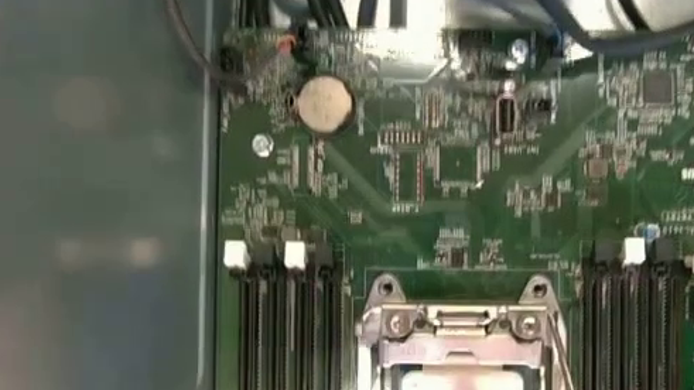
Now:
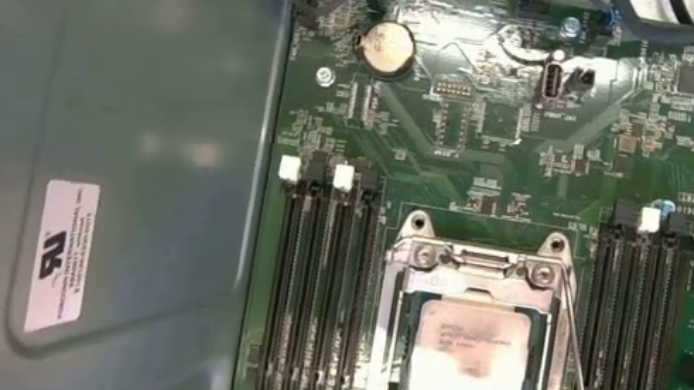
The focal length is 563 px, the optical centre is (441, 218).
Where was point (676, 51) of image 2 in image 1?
[636, 59]
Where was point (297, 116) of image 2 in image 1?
[239, 192]
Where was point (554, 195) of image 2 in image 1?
[528, 236]
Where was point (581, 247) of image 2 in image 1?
[565, 288]
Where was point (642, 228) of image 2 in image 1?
[627, 261]
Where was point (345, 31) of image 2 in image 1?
[277, 93]
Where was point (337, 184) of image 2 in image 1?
[289, 264]
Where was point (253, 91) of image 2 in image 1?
[182, 177]
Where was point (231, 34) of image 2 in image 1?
[139, 128]
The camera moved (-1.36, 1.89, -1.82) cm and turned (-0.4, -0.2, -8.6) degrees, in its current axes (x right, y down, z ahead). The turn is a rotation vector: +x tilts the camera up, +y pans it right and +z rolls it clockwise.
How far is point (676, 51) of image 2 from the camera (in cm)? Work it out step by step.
In image 1: (636, 59)
Lens distortion: small
With the camera's turn undone = (636, 59) rotated by (0.4, 0.2, 8.6) degrees = (661, 86)
Shift in y = 86 - 51 = 35 px
Pixels from centre = 86 - 218 = -132 px
Depth = (focal length * move down - pixels from centre * move ahead) / shift = (563 * 1.89 - (-132) * (-1.82)) / 35 = (1064.07 - 240.24) / 35 = 823.83 / 35 = 23.5 cm
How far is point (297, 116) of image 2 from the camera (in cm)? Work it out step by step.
In image 1: (239, 192)
Lens distortion: small
With the camera's turn undone = (239, 192) rotated by (0.4, 0.2, 8.6) degrees = (248, 158)
Shift in x = 248 - 297 = -49 px
Pixels from centre = 248 - 441 = -193 px
Depth = (focal length * move right - pixels from centre * move ahead) / shift = (563 * (-1.36) - (-193) * (-1.82)) / (-49) = (-765.68 - 351.26) / (-49) = -1116.94 / (-49) = 22.8 cm
